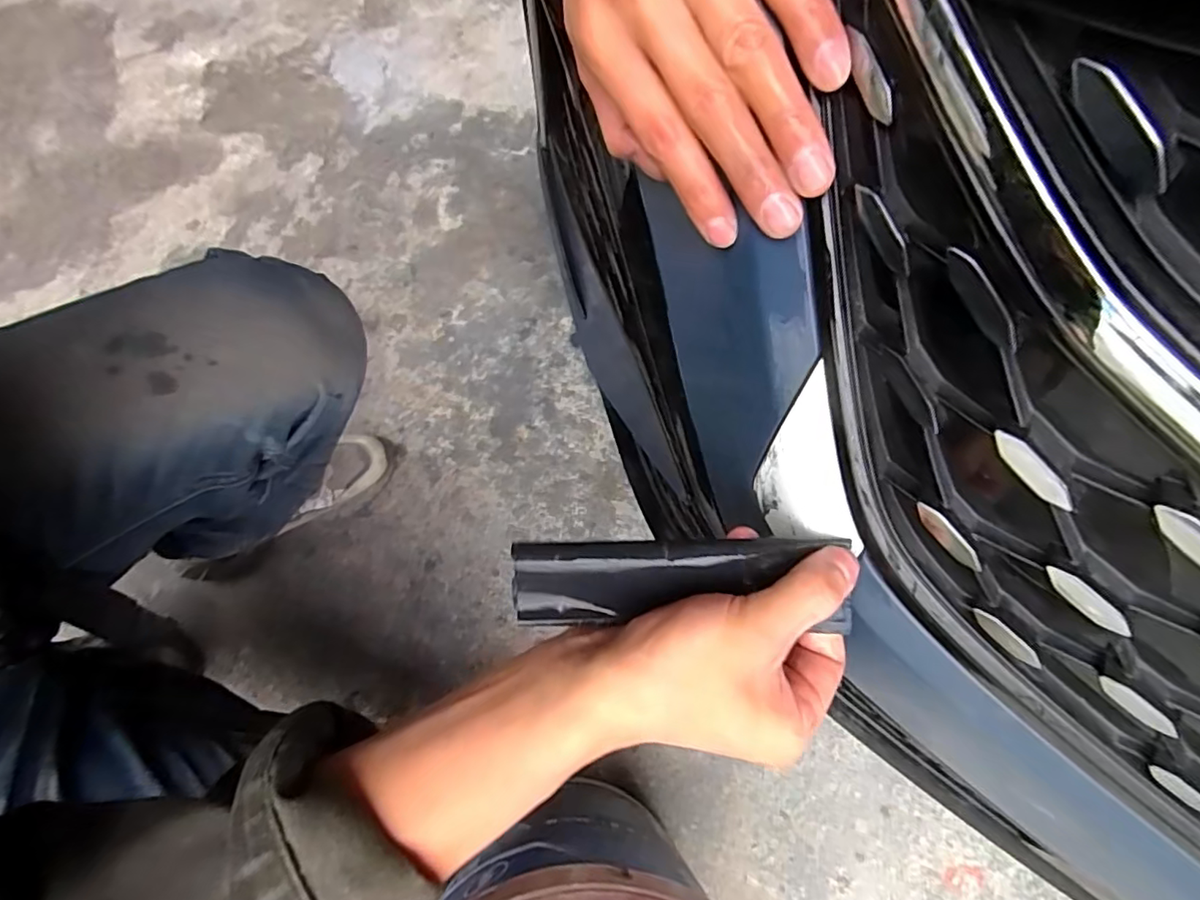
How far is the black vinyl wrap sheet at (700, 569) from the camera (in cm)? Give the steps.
Edge pixels: (511, 551), (849, 547)
Actual size: about 13.9 cm
Apparent size = sqrt((849 - 511)^2 + (551 - 547)^2) = 338 px
Focal length: about 560 px
Distance from the camera = focal length * actual size / apparent size = 560 * 13.9 / 338 = 23.0 cm
